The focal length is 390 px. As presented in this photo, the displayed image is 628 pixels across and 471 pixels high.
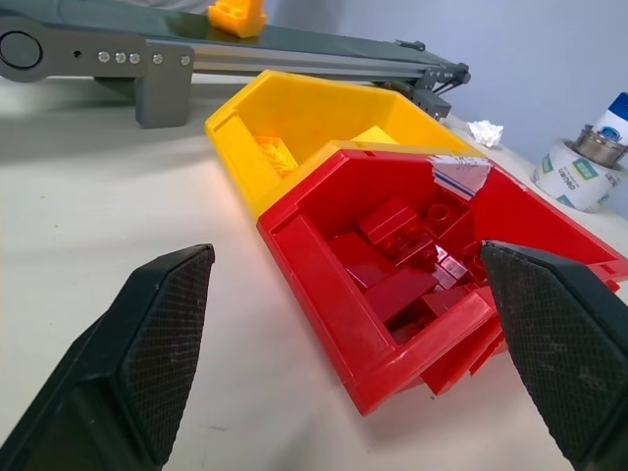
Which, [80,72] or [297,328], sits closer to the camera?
[297,328]

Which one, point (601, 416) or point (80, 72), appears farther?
point (80, 72)

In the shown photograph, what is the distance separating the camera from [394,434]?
0.170 meters

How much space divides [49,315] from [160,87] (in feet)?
0.666

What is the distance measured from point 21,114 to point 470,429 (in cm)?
35.3

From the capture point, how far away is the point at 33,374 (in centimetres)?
14.4

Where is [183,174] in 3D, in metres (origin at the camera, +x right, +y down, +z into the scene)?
(-0.091, -0.044, 0.281)

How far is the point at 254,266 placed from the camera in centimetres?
22.8

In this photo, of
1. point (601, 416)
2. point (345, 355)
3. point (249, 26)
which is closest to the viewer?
point (601, 416)

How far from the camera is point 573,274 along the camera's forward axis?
0.072m

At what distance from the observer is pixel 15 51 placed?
0.224 m

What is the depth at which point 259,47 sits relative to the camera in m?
0.357

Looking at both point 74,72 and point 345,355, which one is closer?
point 345,355

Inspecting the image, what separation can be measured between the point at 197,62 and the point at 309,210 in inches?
7.49

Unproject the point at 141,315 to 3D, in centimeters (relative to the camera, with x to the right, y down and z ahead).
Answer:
(-2.9, 1.4, 6.6)

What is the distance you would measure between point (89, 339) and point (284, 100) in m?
0.261

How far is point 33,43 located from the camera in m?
0.228

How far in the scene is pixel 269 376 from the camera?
0.174 metres

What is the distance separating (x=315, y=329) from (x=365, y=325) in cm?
2.6

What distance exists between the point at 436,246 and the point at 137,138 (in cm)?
23.6

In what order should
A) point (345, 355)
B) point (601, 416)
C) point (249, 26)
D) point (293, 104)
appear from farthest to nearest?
point (249, 26), point (293, 104), point (345, 355), point (601, 416)

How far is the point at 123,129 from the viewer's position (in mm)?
306

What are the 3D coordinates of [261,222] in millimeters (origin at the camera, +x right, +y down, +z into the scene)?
(-26, -7, 214)
